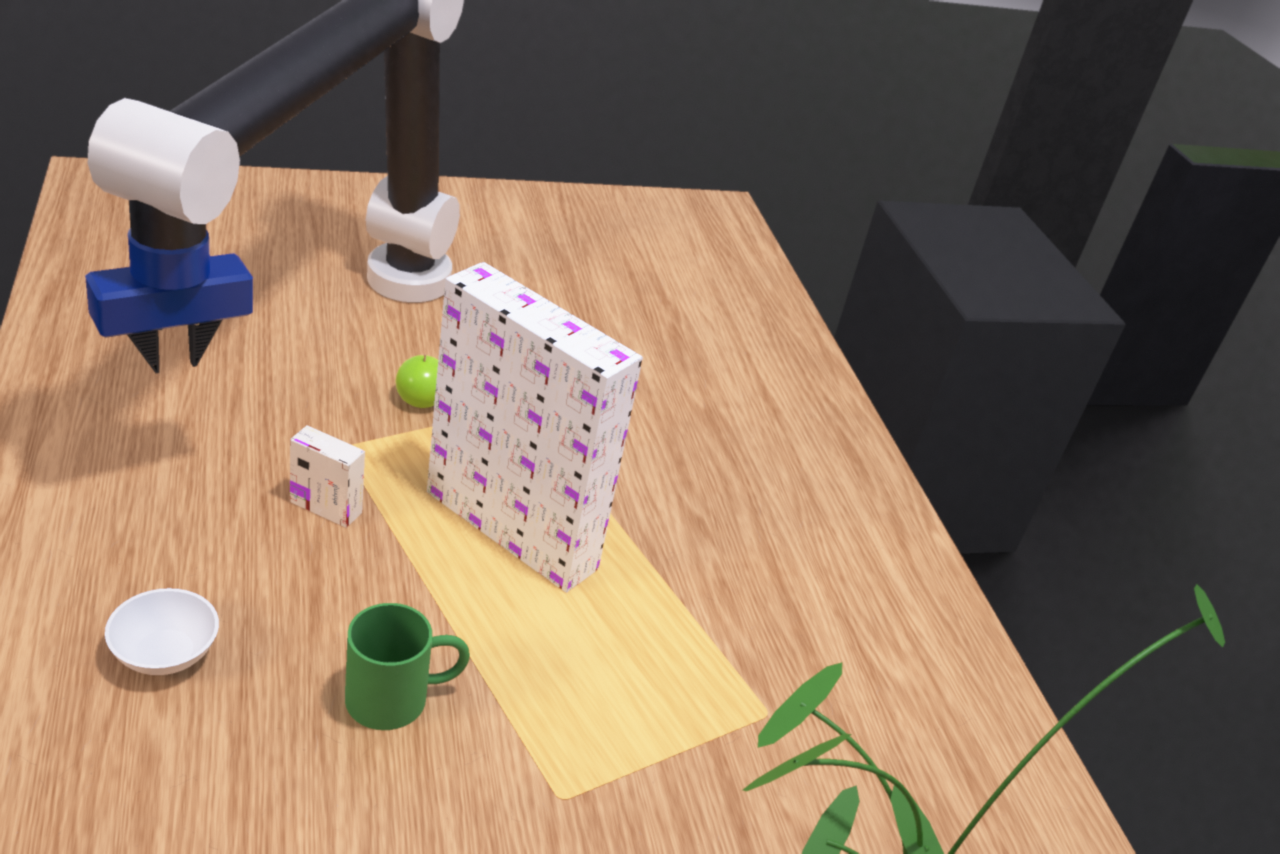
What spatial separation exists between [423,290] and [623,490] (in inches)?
16.87

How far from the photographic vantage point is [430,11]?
137.9 cm

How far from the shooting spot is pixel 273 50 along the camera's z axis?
120.9cm

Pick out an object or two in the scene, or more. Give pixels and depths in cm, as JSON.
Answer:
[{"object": "box", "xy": [326, 476], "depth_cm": 127.8}]

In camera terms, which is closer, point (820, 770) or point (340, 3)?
point (820, 770)

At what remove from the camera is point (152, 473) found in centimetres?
132.3

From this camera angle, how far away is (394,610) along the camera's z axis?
1122 millimetres

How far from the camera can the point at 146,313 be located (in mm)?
1148

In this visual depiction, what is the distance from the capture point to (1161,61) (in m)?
3.408

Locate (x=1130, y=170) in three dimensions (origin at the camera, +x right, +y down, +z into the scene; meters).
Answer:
(1.847, -0.966, 4.700)

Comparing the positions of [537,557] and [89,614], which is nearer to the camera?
[89,614]

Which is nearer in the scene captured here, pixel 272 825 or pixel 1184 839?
pixel 272 825

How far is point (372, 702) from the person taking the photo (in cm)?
109.3

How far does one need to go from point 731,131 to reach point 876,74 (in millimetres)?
1021

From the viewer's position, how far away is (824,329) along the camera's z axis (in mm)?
1789

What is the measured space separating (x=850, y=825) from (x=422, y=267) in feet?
3.335

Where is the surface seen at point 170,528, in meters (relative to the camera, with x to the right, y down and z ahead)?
(-0.476, 0.103, 1.265)

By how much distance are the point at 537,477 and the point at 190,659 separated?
1.183 ft
